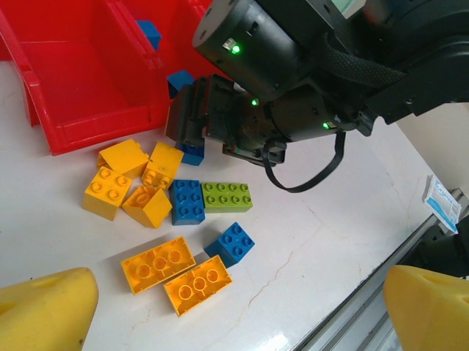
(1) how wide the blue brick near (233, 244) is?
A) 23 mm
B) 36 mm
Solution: B
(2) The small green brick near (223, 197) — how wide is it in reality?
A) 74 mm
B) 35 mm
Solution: B
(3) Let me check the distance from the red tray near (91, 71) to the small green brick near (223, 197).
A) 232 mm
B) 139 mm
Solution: A
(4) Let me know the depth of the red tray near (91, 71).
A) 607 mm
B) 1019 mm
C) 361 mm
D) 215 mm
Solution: C
